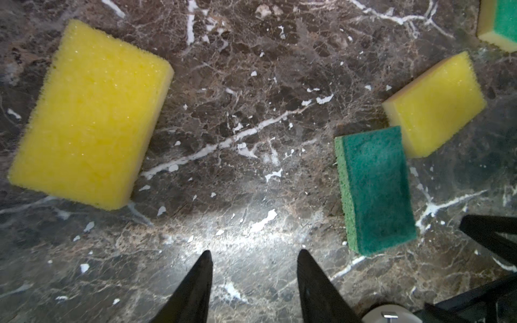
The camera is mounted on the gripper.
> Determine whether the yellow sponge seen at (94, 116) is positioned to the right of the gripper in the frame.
no
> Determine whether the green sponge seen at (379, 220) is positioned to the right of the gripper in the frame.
yes
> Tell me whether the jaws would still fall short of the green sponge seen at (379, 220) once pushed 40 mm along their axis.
yes
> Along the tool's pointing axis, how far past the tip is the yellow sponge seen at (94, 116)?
2.7 in
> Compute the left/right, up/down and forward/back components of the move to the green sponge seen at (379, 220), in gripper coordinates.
right by 5.2 in / down by 2.1 in / forward by 3.0 in
